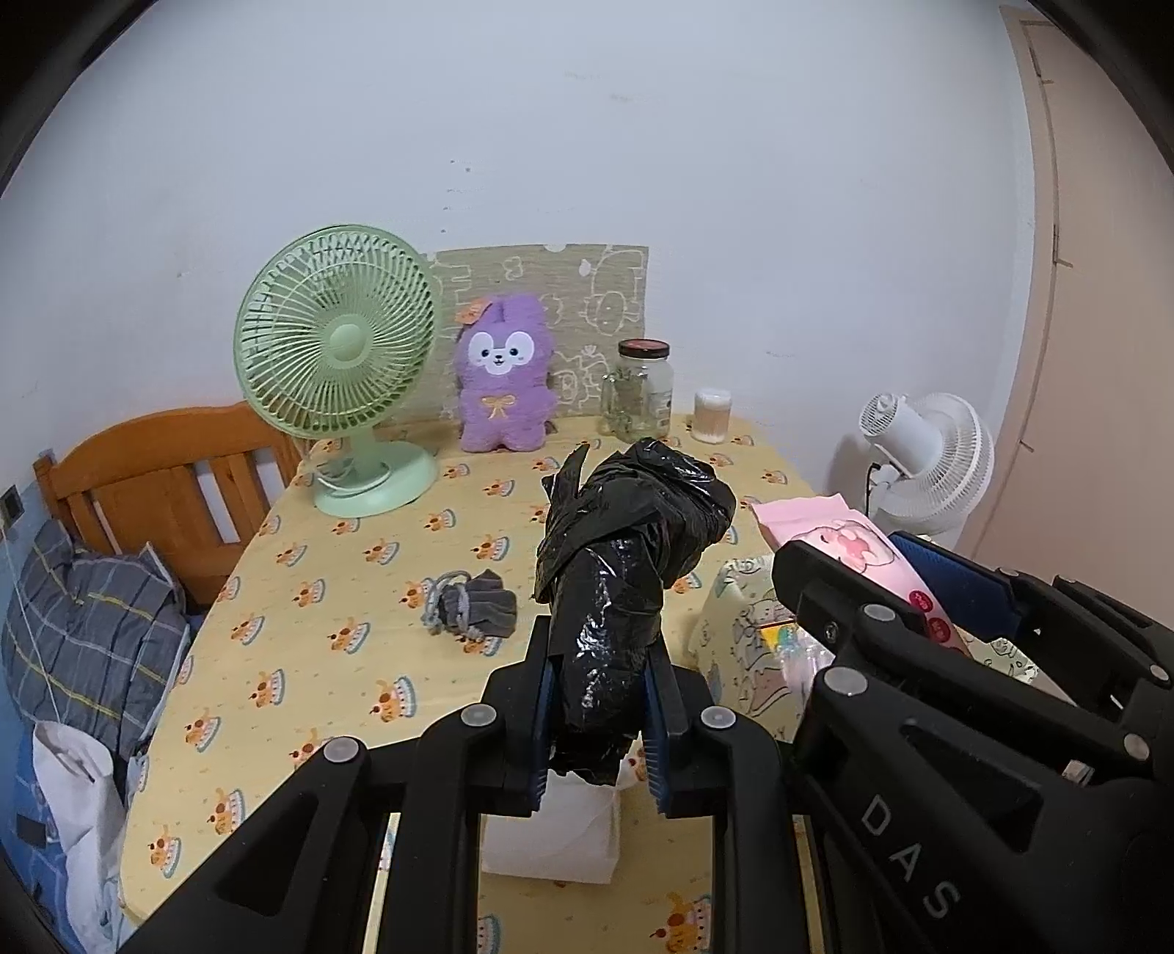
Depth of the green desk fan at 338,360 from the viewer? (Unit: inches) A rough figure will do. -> 14in.
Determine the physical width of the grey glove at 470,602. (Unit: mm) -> 50mm.
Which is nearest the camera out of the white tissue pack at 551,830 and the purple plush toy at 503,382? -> The white tissue pack.
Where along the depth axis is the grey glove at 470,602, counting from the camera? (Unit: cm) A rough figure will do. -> 33cm.
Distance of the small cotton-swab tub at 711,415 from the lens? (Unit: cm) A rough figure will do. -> 63cm.
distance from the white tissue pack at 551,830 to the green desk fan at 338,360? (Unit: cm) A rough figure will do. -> 40cm.
